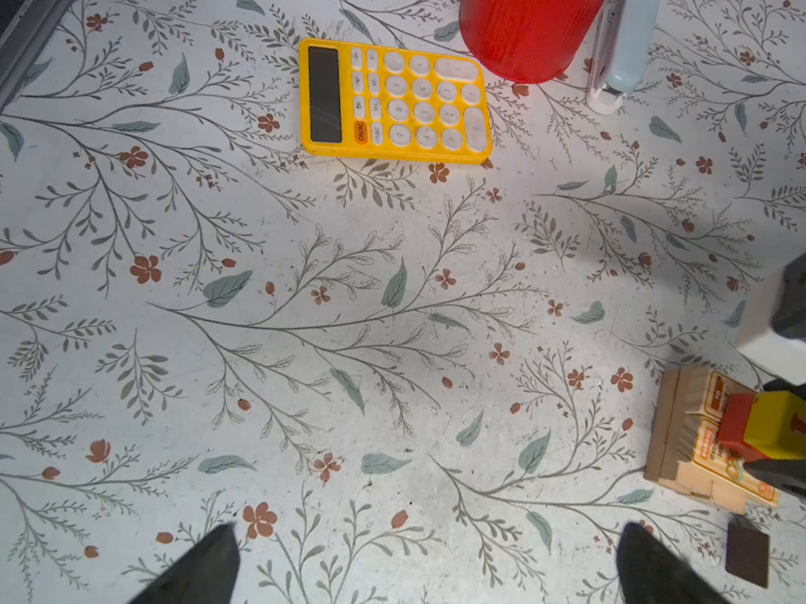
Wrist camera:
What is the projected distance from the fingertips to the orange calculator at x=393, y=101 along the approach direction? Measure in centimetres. roughly 25.9 centimetres
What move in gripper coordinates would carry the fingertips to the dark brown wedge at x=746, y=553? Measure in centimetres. right by 21.5 centimetres; down by 15.2 centimetres; forward by 10.1 centimetres
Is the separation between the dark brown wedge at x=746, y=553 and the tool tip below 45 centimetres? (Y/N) Y
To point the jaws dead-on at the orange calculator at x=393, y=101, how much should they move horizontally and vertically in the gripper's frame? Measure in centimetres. left by 2.0 centimetres; up by 10.0 centimetres
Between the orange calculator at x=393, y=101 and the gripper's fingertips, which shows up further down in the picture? the gripper's fingertips
